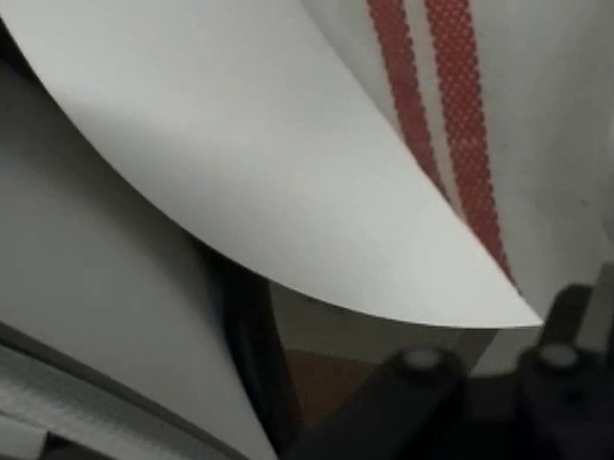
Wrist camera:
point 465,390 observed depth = 13 cm
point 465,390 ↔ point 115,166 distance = 54 cm
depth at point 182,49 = 59 cm
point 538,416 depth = 11 cm
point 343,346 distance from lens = 181 cm
